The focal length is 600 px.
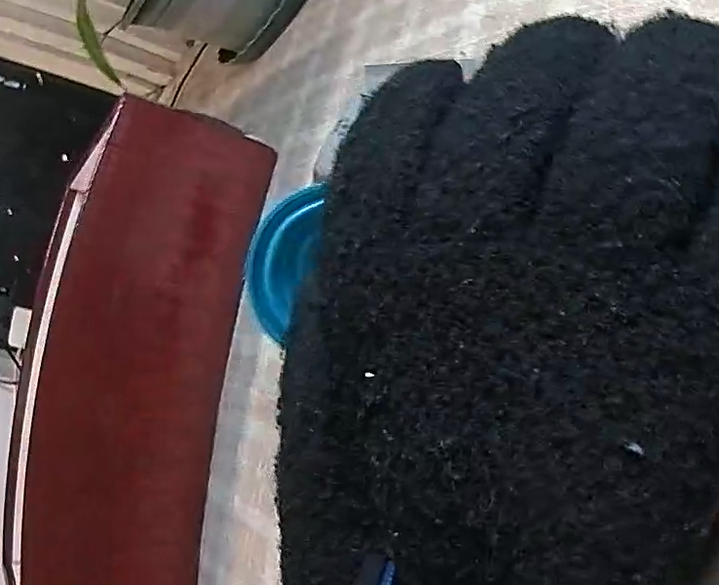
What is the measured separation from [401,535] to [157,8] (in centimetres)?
42.9

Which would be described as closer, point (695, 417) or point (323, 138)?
point (695, 417)

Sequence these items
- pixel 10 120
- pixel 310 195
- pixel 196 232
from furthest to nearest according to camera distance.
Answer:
pixel 10 120 → pixel 196 232 → pixel 310 195

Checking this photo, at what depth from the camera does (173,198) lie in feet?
1.03

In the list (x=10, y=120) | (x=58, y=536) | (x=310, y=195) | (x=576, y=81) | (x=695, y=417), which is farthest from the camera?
(x=10, y=120)

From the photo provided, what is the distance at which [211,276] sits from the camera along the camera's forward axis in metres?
0.33

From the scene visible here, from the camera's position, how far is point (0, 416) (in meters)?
0.60

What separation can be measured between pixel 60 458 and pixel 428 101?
0.25 metres

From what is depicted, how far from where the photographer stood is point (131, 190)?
301 mm

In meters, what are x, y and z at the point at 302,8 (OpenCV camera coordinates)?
(-0.052, -0.221, 0.429)

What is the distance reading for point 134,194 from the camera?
0.990 feet

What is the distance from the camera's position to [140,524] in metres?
0.29

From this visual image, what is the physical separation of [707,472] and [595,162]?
5.4cm

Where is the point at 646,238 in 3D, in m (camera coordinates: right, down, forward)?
(0.045, -0.010, 0.088)

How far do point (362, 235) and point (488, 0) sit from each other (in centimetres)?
17.3

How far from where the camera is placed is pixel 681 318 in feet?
0.28

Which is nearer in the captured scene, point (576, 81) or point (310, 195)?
point (576, 81)

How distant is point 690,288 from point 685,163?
2.1 cm

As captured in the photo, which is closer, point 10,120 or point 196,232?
point 196,232

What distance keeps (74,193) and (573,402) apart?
0.46 m

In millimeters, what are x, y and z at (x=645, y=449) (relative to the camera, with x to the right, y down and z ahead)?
(44, 24, 83)

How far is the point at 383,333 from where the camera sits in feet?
0.38

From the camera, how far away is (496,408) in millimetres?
99
